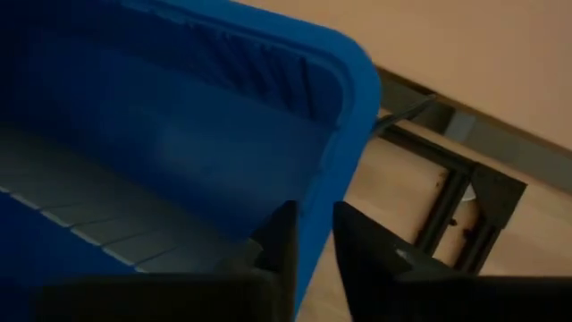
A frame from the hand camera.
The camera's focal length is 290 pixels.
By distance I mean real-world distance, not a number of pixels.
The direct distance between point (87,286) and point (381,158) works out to 0.373 m.
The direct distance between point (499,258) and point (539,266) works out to 0.046 m.
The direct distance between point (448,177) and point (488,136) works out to 0.071 m.
